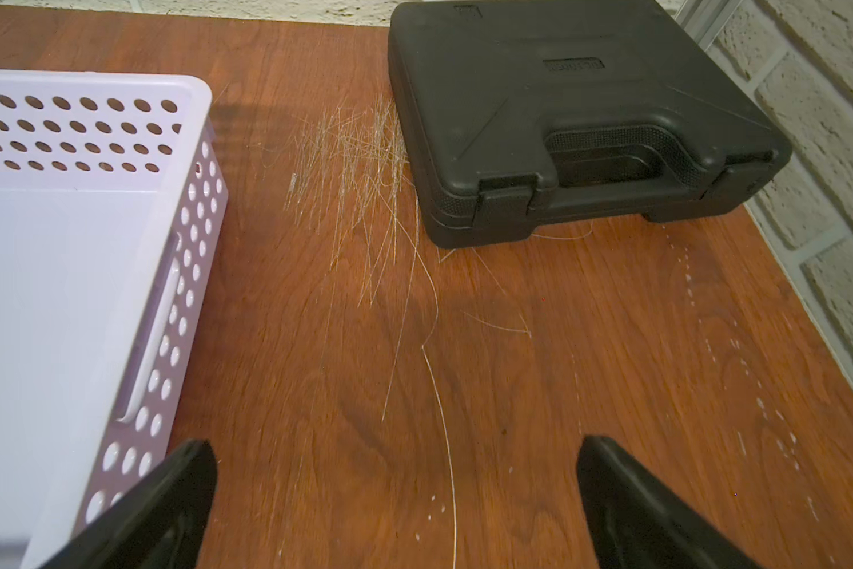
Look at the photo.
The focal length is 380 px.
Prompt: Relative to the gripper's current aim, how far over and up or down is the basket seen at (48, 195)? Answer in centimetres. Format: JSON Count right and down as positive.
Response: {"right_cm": -23.6, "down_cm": 0.0}

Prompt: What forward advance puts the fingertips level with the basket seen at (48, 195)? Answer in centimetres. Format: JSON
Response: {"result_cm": 17.8}

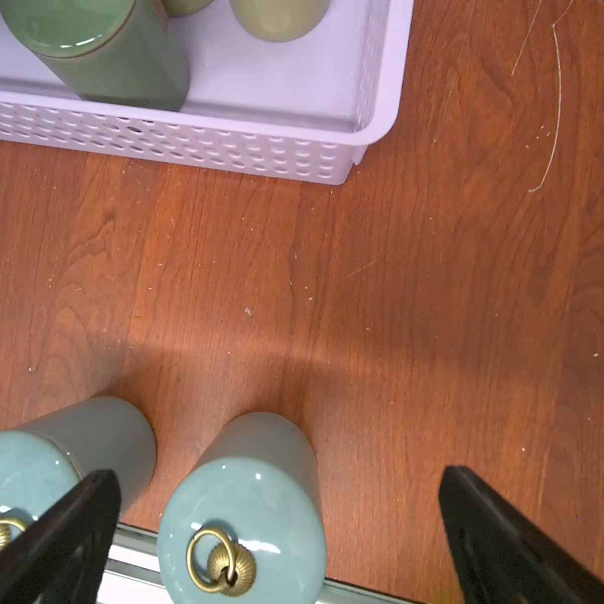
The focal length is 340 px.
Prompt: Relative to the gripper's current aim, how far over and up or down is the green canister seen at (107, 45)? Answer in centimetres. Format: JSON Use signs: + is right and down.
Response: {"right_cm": -9.3, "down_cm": -11.9}

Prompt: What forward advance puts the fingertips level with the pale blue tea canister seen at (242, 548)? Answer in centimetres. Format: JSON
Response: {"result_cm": 2.1}

